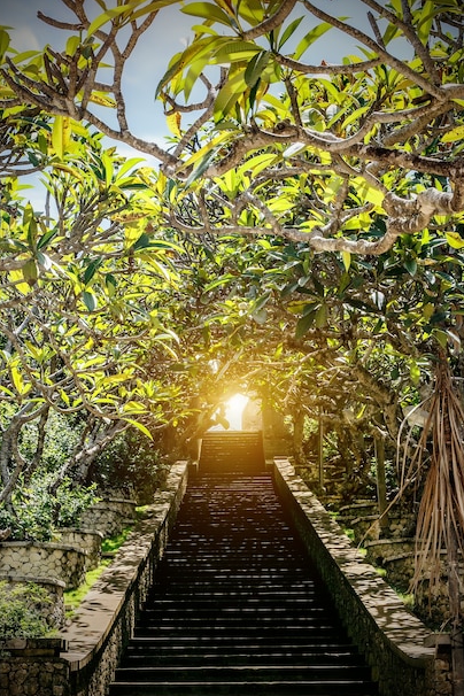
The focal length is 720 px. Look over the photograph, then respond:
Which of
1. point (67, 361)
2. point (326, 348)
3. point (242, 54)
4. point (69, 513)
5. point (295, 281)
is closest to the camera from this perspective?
point (242, 54)

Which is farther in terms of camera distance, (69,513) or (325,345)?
(69,513)

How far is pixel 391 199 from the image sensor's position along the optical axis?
2.69 meters

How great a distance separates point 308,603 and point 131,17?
714 centimetres

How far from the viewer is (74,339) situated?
5.52 meters

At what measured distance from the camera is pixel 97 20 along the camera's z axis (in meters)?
2.01

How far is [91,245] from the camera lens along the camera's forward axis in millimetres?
3892

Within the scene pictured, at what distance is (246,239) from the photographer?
17.0ft

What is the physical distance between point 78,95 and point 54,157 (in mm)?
833

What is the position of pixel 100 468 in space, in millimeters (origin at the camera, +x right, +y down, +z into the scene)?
(-2443, 2230, 13342)

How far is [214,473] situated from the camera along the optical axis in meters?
16.8

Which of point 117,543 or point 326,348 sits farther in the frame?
point 117,543

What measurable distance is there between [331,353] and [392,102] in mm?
3503

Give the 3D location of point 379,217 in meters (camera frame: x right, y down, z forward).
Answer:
(0.87, -0.77, 4.25)

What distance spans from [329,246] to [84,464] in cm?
803

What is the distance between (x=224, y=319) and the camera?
5312 mm

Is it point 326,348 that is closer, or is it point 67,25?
point 67,25

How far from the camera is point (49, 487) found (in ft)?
30.4

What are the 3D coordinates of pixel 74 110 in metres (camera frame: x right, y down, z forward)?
(-0.56, -0.85, 2.56)

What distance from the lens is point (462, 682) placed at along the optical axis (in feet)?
13.5

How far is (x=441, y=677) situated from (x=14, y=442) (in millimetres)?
4885

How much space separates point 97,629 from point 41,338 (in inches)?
140

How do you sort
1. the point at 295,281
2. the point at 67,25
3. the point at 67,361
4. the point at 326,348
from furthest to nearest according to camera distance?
the point at 326,348
the point at 67,361
the point at 295,281
the point at 67,25
